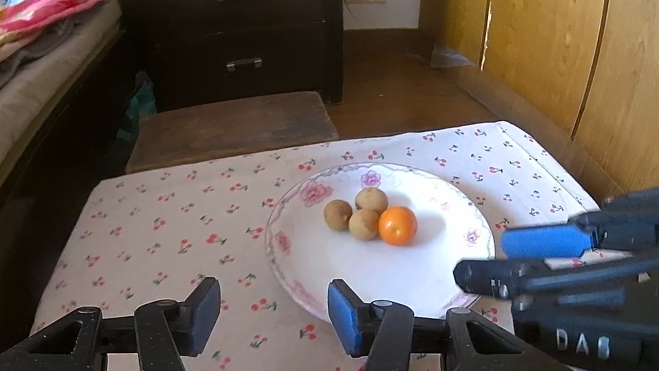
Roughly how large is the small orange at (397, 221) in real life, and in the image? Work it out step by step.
Real size ≈ 3.2 cm
Edge pixels: (397, 206), (397, 245)
Size in the image = 245 − 206 = 39 px
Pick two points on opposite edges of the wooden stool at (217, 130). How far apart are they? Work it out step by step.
Real size ≈ 27.3 cm
Edge pixels: (135, 144), (327, 113)
Size in the image = √((327 − 135)² + (144 − 113)²) = 194 px
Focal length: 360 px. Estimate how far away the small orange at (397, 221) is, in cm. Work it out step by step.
Depth = focal length × real size / size in the image = 360 × 3.2 / 39 = 29.5 cm
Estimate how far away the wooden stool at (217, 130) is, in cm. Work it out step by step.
Depth = focal length × real size / size in the image = 360 × 27.3 / 194 = 50.7 cm
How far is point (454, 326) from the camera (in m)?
0.084
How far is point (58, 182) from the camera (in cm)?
40.4
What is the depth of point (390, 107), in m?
1.008
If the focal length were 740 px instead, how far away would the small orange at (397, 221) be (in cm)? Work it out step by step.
Depth = focal length × real size / size in the image = 740 × 3.2 / 39 = 60.7 cm
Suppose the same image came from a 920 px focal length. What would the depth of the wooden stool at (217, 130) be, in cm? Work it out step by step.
Depth = focal length × real size / size in the image = 920 × 27.3 / 194 = 129.5 cm
